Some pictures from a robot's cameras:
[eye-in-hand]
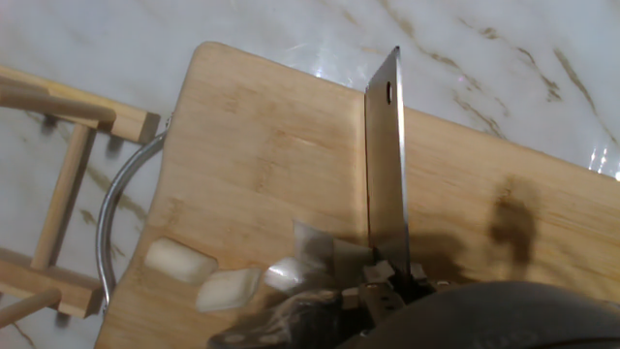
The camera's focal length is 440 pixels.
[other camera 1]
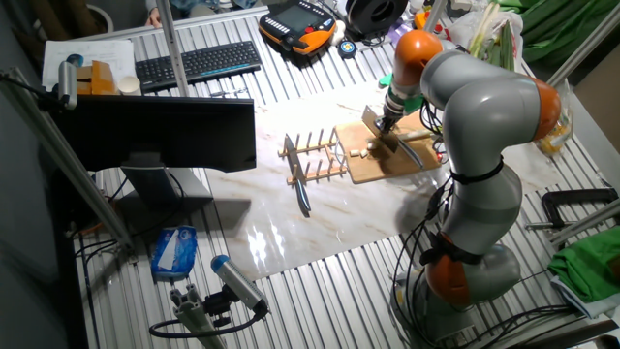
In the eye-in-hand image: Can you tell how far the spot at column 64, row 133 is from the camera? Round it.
28 centimeters

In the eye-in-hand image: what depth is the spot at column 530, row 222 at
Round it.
27 centimeters

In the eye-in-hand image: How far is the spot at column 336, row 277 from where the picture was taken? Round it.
26 centimeters

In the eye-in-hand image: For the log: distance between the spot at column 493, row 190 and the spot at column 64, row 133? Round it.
27 centimeters

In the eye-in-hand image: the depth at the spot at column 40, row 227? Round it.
28 centimeters

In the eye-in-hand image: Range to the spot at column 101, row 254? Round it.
28 centimeters

